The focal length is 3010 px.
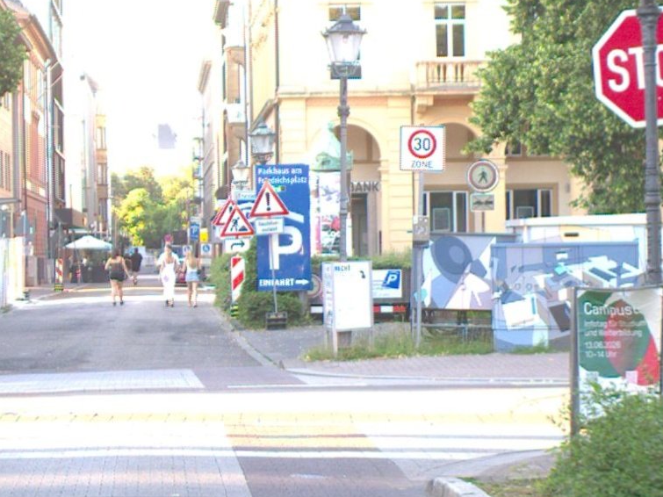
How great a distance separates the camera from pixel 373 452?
2304 cm

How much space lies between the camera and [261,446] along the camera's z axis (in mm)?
23461

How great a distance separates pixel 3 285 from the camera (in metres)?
73.2

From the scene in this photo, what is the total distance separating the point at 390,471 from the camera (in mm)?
21417

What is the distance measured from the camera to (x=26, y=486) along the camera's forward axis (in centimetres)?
1992

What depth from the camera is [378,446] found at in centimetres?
2361
